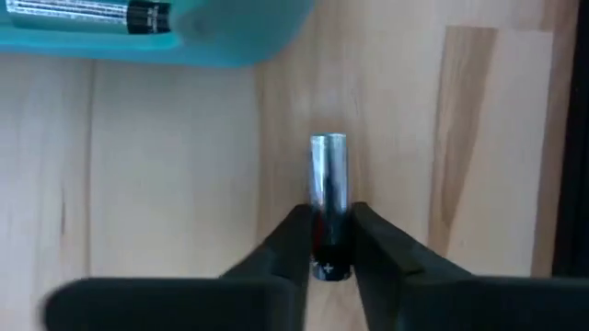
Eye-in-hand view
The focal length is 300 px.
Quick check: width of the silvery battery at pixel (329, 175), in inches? I'd estimate 0.5 in.
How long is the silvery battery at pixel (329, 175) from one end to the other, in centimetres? About 4.3 cm, I think.
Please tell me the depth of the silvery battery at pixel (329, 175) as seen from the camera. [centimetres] Around 9.0 cm.
